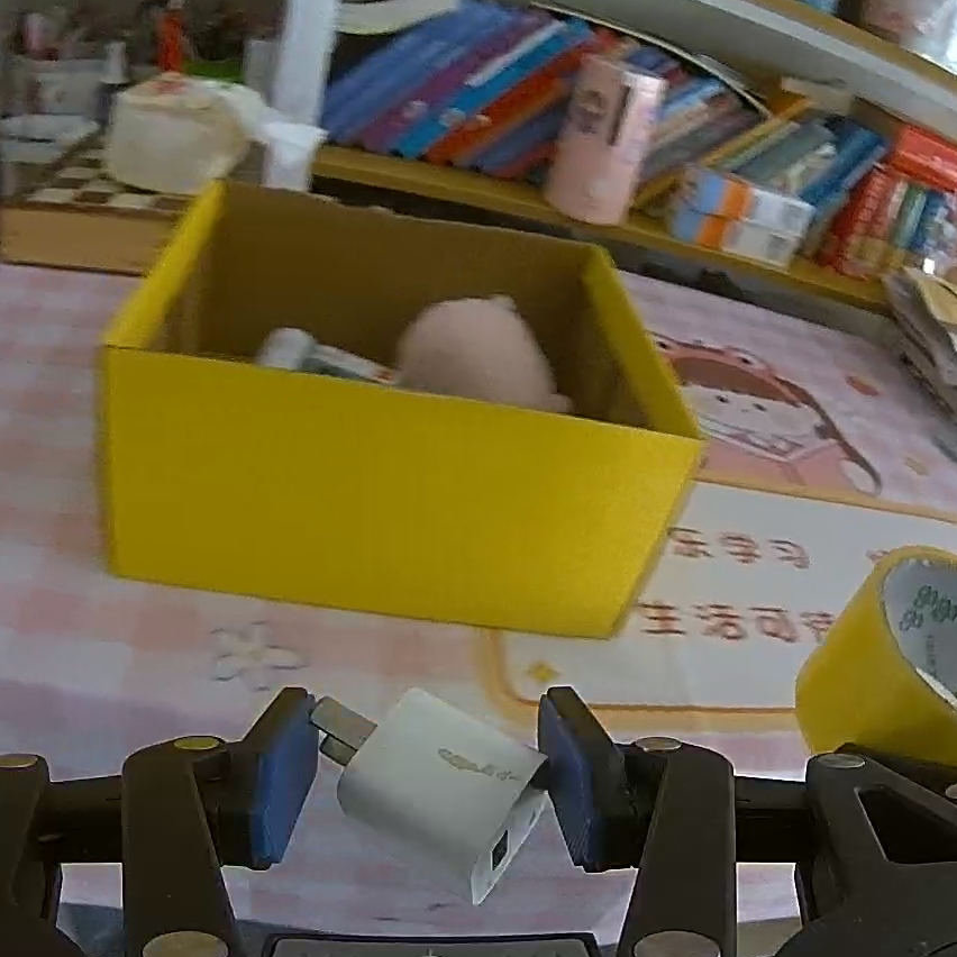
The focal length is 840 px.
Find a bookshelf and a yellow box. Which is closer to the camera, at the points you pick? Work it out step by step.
Bookshelf: pixel (384, 172), depth ≈ 77.9 cm
Yellow box: pixel (240, 476), depth ≈ 32.2 cm
Comparison: 32.2 < 77.9
Answer: yellow box
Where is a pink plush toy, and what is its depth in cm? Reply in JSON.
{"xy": [472, 345], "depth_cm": 45.0}
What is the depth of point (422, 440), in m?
0.314
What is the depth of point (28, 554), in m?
0.351
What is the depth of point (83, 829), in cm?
8.6
